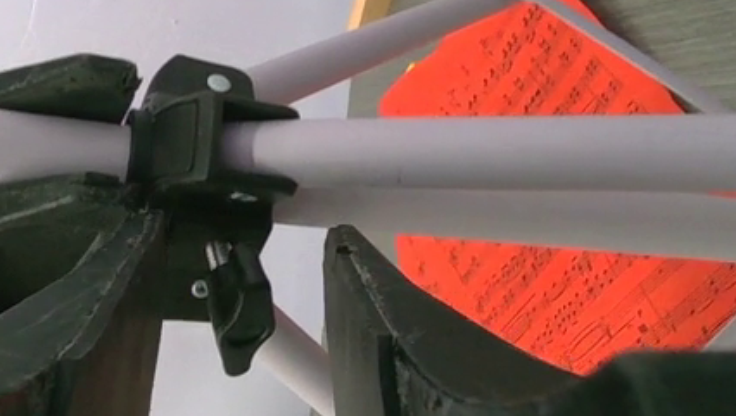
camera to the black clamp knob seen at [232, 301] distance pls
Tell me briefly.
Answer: 5.7 inches.
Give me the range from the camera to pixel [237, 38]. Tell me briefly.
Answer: Depth: 28.8 inches.
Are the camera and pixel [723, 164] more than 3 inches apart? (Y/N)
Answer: Y.
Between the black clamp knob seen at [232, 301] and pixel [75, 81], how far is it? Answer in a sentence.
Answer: It comes to 2.1 inches.
